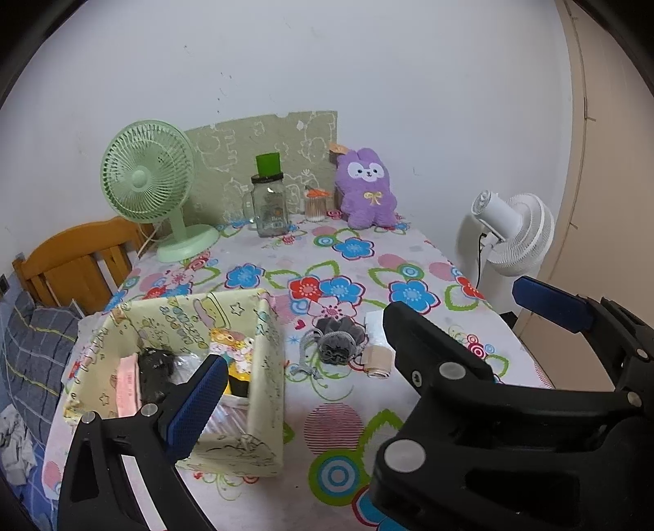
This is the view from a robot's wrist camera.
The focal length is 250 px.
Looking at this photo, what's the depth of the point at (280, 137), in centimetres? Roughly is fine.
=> 55 cm.
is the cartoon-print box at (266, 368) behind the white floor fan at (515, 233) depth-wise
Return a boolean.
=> False
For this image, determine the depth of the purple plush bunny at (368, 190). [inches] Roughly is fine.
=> 21 in.
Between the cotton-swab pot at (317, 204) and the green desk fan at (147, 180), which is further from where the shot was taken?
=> The cotton-swab pot.
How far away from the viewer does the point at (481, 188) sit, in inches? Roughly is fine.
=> 28 in.
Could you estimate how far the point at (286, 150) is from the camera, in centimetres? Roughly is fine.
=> 57 cm.
